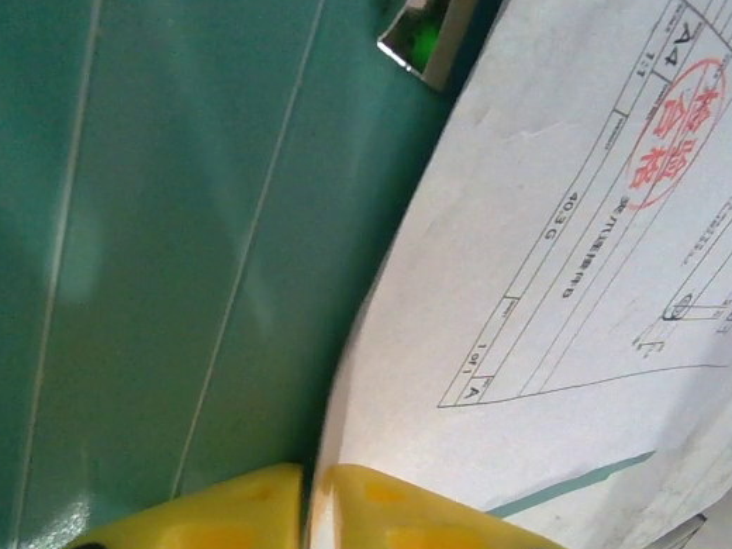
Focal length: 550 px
gripper-frame in-plane end effector move to the white sheet @ (x=568, y=293) (mm):
right: 50; up: 23
the white sheet @ (x=568, y=293) depth along approach from the fingertips (mm):
31
the bare folder @ (x=75, y=266) horizontal offset from tool tip (mm):
left: 23
the bare folder @ (x=75, y=266) z distance from camera (mm):
52
